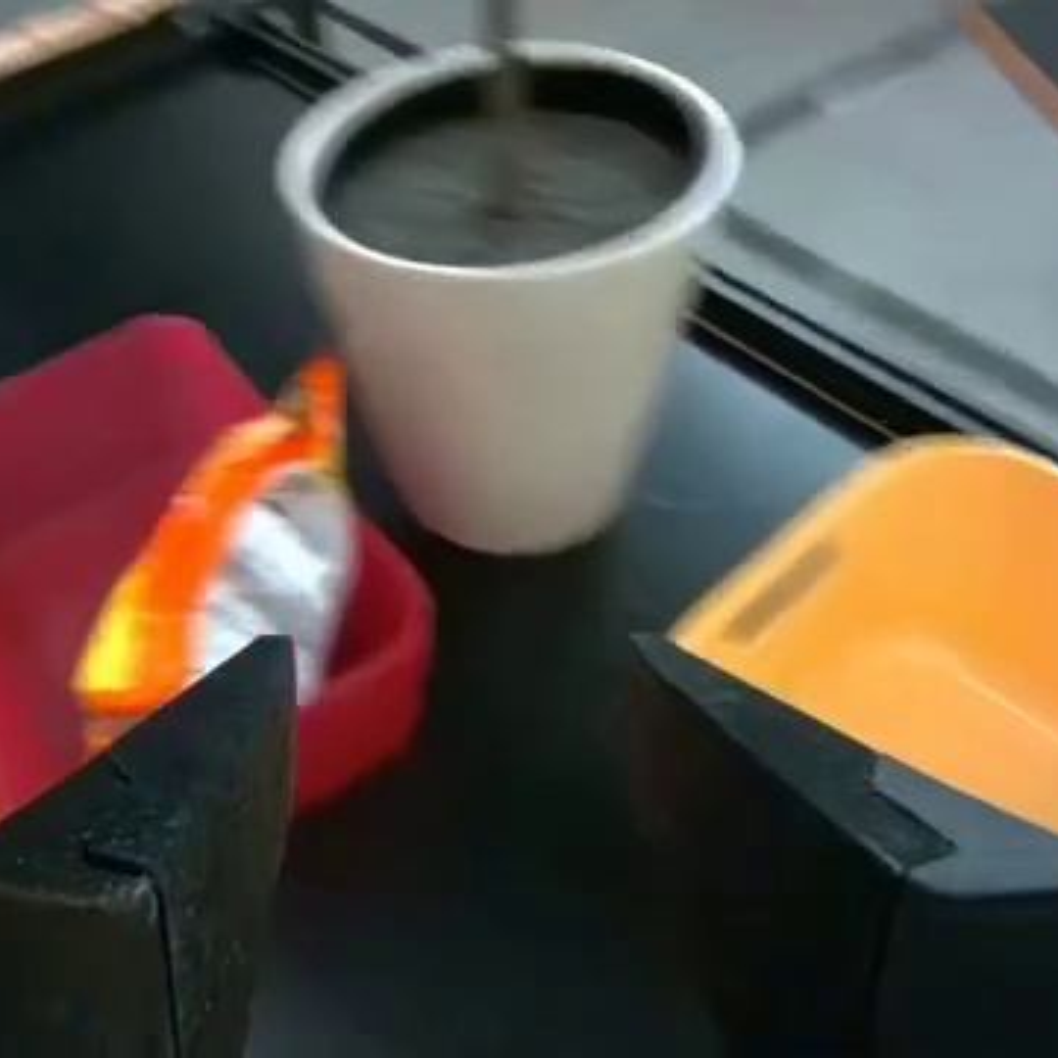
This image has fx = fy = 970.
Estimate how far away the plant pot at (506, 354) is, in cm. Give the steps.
Actual size: about 12.0 cm
Edges: (291, 212), (674, 344)
Size in pixels = sqrt((674 - 291)^2 + (344 - 212)^2) = 405 px
Distance from the camera = focal length * actual size / size in pixels = 970 * 12.0 / 405 = 28.7 cm
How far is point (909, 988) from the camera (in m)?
0.059
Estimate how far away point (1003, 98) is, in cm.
207.8
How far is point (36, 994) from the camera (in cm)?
4.4
